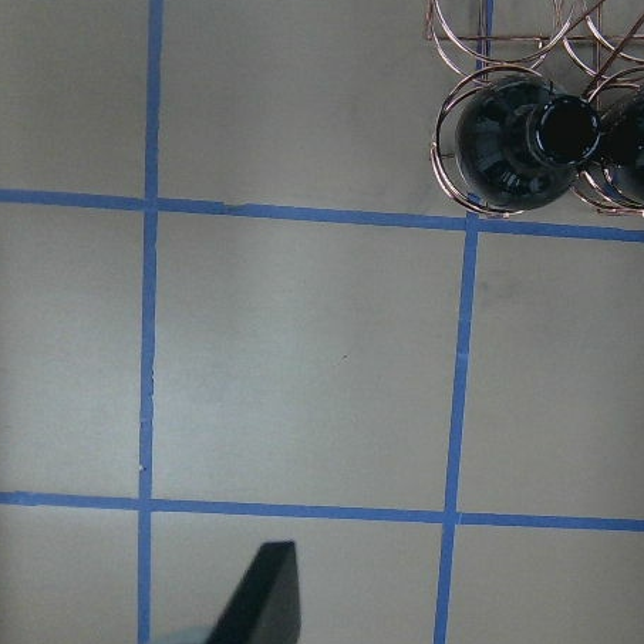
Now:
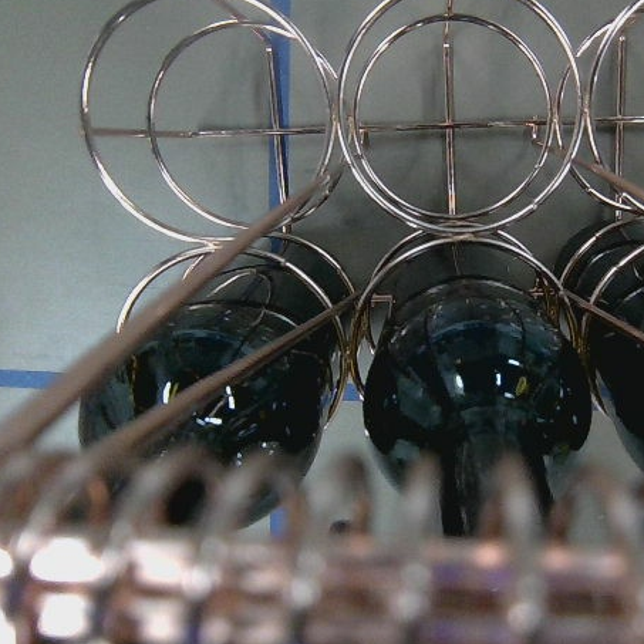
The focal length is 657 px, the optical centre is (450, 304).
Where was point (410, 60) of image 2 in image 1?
out of view
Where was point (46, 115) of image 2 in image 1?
[327, 23]
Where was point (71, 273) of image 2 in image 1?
[333, 135]
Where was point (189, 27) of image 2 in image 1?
out of view
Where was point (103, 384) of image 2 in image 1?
[466, 121]
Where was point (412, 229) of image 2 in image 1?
hidden
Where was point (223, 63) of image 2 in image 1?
out of view
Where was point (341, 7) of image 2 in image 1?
out of view
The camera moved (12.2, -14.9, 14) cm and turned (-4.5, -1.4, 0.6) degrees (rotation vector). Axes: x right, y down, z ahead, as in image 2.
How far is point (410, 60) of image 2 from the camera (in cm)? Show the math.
In image 1: out of view, so can't triangulate
Estimated depth ≈ 32.8 cm
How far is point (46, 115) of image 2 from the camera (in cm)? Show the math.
In image 1: (327, 23)
Lens distortion: small
With the camera's turn undone = (327, 23) rotated by (4.5, 1.4, -0.6) degrees = (336, -38)
Disparity in x = 336 - 46 = 290 px
Pixels from centre = 336 - 450 = -114 px
Depth = (focal length * move right - pixels from centre * move ahead) / disparity = (657 * 12.2 - (-114) * 14) / 290 = (8015.4 - (-1596)) / 290 = 9611.4 / 290 = 33.1 cm
